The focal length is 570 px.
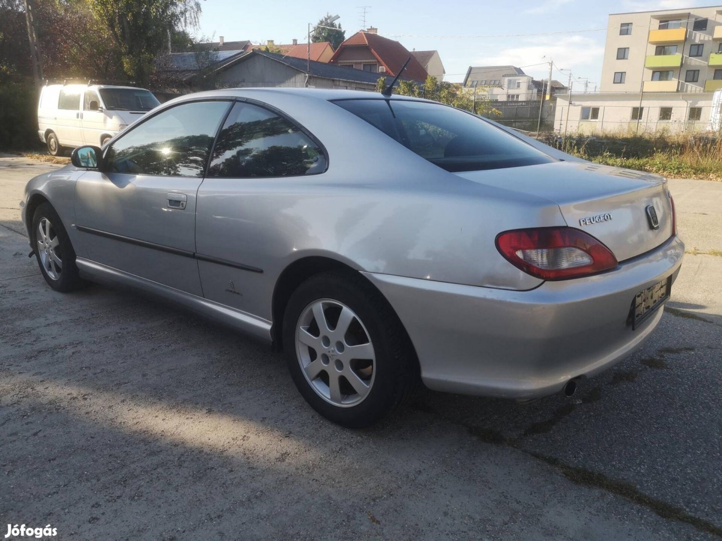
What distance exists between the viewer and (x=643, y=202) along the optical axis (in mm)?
2422

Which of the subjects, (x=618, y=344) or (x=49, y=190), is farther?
(x=49, y=190)

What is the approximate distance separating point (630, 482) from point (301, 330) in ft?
4.92

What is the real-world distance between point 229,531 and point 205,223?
5.16 feet

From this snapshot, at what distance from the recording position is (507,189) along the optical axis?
7.04 feet

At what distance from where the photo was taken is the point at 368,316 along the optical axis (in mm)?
2334

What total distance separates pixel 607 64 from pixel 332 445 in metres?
60.9

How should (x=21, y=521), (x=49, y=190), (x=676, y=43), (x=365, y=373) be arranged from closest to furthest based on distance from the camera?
(x=21, y=521), (x=365, y=373), (x=49, y=190), (x=676, y=43)

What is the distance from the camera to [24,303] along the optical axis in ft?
13.7

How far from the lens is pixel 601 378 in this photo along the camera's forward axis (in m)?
3.10

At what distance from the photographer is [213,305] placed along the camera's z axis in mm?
3125

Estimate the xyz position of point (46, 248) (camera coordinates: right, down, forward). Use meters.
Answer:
(-2.43, -0.17, 4.41)

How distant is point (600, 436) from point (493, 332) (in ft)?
3.05

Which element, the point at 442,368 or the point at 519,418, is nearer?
the point at 442,368

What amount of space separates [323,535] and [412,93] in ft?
61.3

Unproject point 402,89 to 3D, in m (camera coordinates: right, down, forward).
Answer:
(1.38, -5.99, 18.88)

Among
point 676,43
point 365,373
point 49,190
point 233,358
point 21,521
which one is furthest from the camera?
point 676,43

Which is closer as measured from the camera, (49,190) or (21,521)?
(21,521)

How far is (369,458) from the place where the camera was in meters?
2.39

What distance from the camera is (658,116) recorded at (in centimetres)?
4078

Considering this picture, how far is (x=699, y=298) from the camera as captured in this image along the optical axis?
448cm

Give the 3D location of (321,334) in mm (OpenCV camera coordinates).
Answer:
(-177, 287, 2566)

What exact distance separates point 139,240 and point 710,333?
3.68 meters
